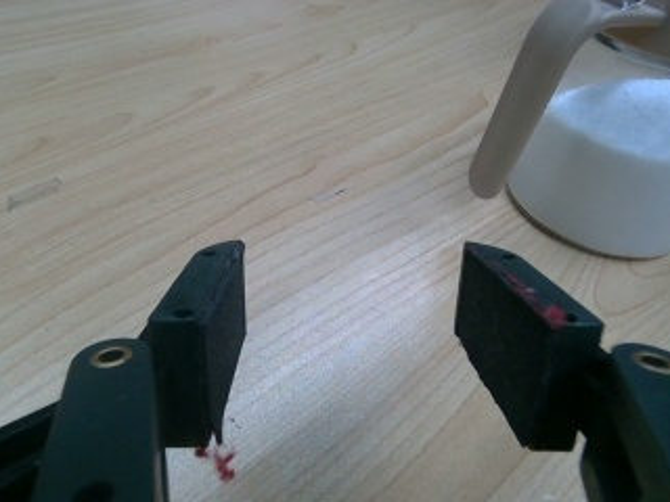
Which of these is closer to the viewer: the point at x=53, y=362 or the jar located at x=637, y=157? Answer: the point at x=53, y=362
